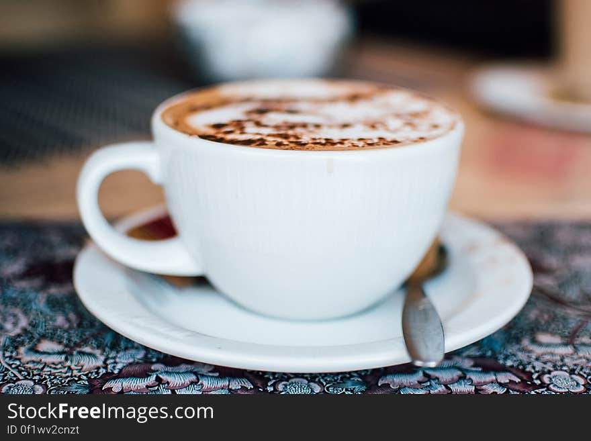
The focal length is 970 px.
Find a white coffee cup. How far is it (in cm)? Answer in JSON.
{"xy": [281, 216], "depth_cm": 30.1}
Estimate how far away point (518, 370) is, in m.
0.303
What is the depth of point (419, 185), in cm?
30.8
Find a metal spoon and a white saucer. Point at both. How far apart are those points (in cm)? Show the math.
Metal spoon: pixel (424, 312), depth ≈ 31.2 cm
White saucer: pixel (305, 345), depth ≈ 31.5 cm
Offset in the image plane ≈ 4.0 cm
Depth offset = 31.5 − 31.2 = 0.3 cm
Straight-line distance = √(offset in the image plane² + depth offset²) = √(4.0² + 0.3²) = 4.0 cm
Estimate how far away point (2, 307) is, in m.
0.342
